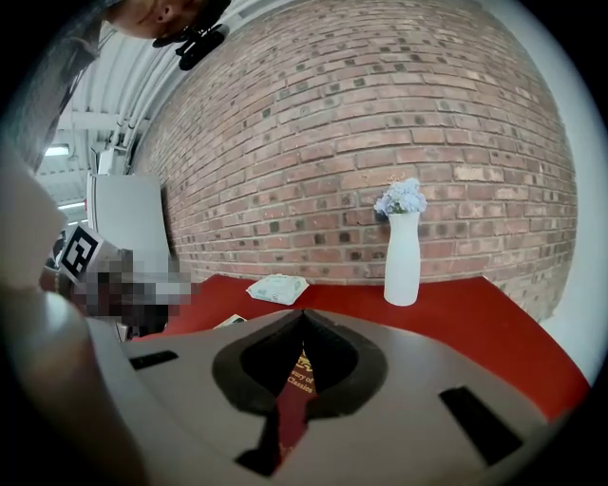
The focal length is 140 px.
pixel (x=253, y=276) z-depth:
25 inches.
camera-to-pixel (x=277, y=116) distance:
17 inches.
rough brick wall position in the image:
(x=361, y=124)
